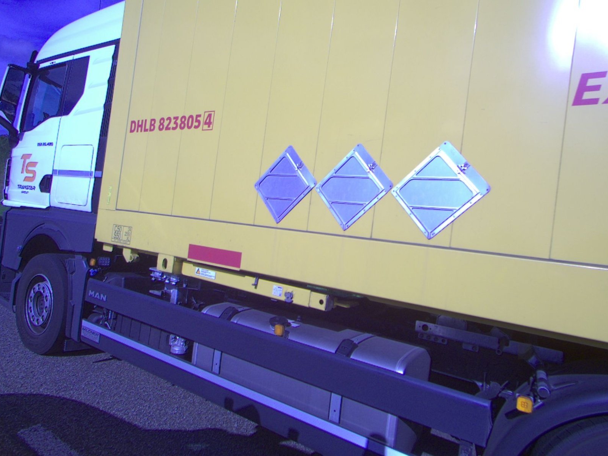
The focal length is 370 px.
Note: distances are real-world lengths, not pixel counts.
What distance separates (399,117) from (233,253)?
4.28 feet

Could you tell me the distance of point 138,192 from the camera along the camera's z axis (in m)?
3.05

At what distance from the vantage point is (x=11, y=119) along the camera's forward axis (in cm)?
434

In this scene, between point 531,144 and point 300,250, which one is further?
point 300,250

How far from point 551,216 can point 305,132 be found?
1.34 metres

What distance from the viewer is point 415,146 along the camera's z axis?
191cm

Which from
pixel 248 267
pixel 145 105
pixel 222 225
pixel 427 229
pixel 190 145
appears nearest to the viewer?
pixel 427 229

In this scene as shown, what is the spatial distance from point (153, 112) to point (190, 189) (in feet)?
2.59

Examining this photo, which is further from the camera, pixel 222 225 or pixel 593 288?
pixel 222 225

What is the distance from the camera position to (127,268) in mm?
3801

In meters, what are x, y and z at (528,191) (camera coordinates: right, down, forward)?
(0.98, -0.15, 1.64)

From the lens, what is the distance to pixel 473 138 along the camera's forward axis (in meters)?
1.78

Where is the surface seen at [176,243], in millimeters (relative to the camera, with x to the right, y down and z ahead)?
(-933, 113, 2756)

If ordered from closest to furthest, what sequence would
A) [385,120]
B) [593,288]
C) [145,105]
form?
[593,288] → [385,120] → [145,105]

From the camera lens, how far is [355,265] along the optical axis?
2.02m

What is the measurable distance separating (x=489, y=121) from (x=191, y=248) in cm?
200

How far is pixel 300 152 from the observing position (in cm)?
225

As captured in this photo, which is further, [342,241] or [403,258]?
[342,241]

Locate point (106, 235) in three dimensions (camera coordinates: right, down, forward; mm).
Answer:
(-1693, 58, 3241)

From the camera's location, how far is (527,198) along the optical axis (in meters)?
1.66

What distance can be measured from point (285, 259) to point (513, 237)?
3.96ft

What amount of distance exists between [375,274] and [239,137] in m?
1.27

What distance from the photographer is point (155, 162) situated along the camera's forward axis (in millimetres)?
2950
